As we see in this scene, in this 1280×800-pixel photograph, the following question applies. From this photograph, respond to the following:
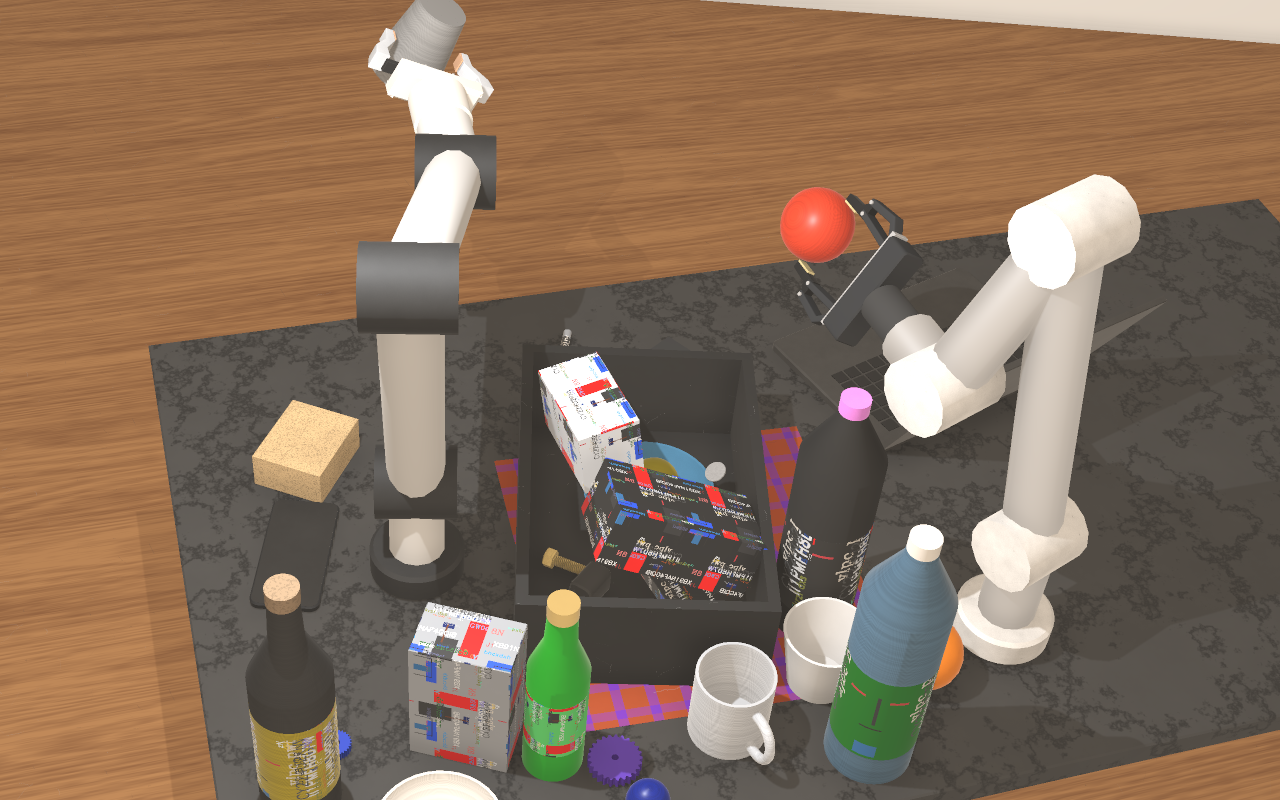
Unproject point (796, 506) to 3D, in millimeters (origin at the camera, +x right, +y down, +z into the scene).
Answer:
(155, 106, 1728)

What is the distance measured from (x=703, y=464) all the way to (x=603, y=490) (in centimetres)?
26.9

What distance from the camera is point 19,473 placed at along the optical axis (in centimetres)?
296.1

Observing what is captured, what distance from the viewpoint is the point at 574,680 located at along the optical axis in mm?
1586

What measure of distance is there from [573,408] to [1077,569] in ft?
1.96

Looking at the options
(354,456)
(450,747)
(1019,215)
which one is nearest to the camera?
(1019,215)

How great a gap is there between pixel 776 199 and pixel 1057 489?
81.67 inches

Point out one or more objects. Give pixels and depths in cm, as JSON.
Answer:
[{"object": "charger", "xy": [592, 581], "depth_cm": 182.0}, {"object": "bottle", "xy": [292, 704], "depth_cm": 149.3}]

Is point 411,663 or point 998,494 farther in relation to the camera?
point 998,494

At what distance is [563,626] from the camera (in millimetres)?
1545

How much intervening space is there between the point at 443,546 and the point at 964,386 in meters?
0.57

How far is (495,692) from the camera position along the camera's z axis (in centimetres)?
160.2

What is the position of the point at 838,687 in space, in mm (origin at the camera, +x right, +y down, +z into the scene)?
(191, 276, 1673)

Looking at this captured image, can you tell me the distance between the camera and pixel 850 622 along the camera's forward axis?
70.02 inches

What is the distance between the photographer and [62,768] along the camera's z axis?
8.348 ft

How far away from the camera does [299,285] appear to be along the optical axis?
11.079 ft

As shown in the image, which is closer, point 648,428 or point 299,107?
point 648,428

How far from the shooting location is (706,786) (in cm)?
169.1
